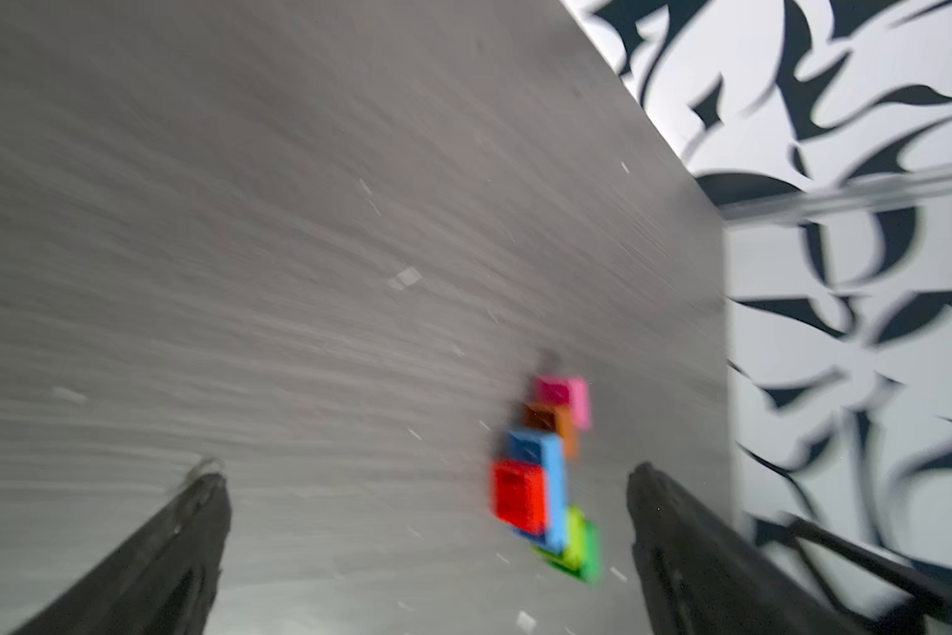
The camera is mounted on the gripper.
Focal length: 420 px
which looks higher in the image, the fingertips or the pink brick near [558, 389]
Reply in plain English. In the image, the pink brick near [558, 389] appears higher than the fingertips.
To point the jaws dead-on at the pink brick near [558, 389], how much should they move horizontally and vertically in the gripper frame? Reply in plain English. The sideways and vertical offset from the gripper's axis to the pink brick near [558, 389] is 4 inches to the right and 6 inches down.
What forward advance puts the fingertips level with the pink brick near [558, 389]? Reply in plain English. 7 inches or so.
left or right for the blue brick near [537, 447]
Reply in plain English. Looks like right.
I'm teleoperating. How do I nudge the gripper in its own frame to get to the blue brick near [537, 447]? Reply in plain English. In the end effector's own frame, reaching the blue brick near [537, 447] takes a move of 3 inches to the right, 6 inches down and 6 inches forward.
